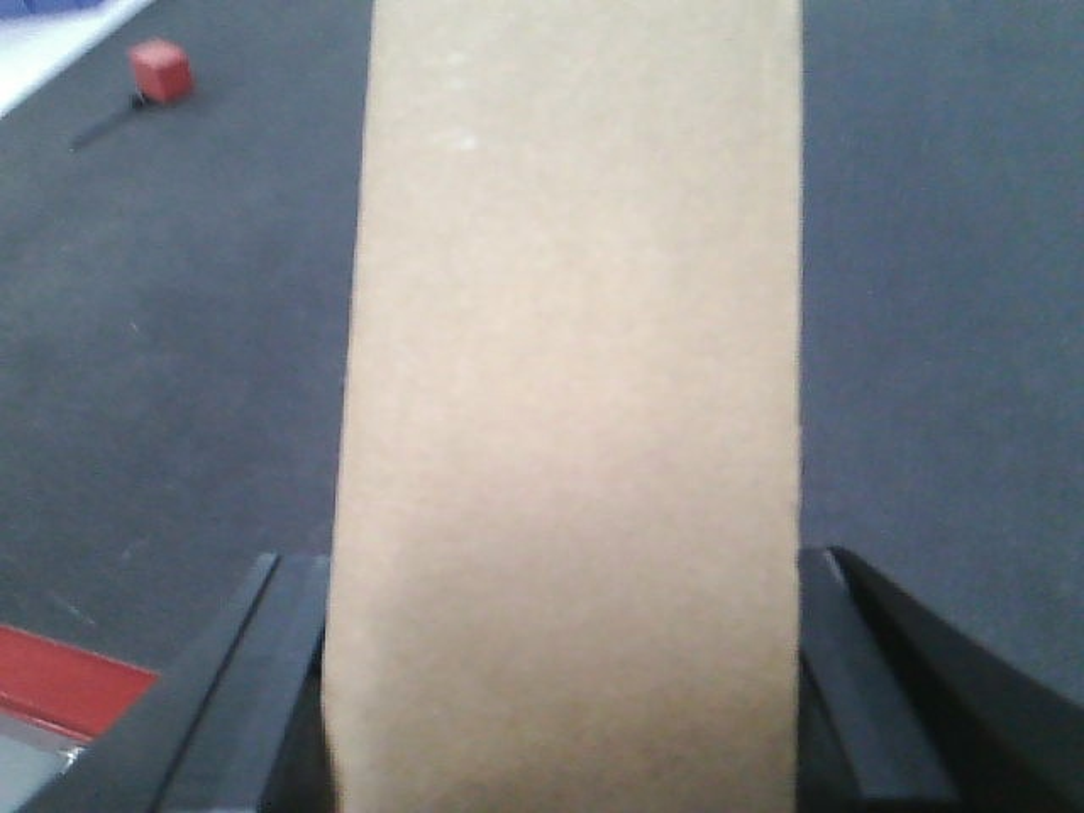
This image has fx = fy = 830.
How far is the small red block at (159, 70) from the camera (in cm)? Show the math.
Real span ~ 4.7 cm
Edges: (136, 77), (188, 62)
Span in pixels = sqrt((188 - 136)**2 + (77 - 62)**2) = 54 px
Depth = focal length * real span / span in pixels = 830 * 4.7 / 54 = 72.2 cm
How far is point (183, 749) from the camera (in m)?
0.071
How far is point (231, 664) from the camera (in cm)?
8.2
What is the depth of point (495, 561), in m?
0.079
